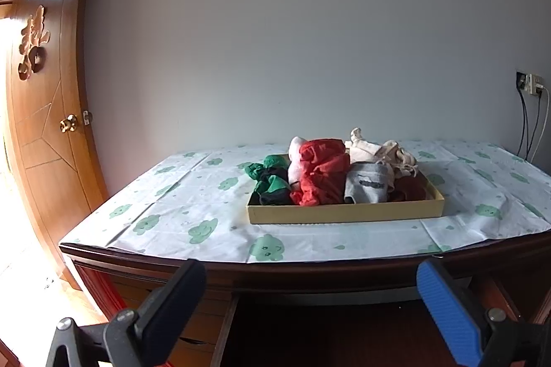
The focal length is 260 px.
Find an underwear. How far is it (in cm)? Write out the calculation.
Position in the image: (322, 174)
Edge pixels: (299, 169), (346, 176)
Size in the image = √((346 − 299)² + (176 − 169)²) = 48 px
Real size ≈ 7.4 cm
Distance from the camera = focal length × real size ÷ size in the image = 260 × 7.4 ÷ 48 = 40.1 cm
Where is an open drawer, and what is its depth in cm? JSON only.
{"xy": [319, 361], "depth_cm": 30.7}
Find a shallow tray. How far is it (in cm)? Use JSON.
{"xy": [344, 212], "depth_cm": 36.9}
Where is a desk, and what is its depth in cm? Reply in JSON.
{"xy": [359, 270], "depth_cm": 28.9}
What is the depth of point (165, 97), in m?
0.761
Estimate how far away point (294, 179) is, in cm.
41.8
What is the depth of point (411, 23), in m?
0.649
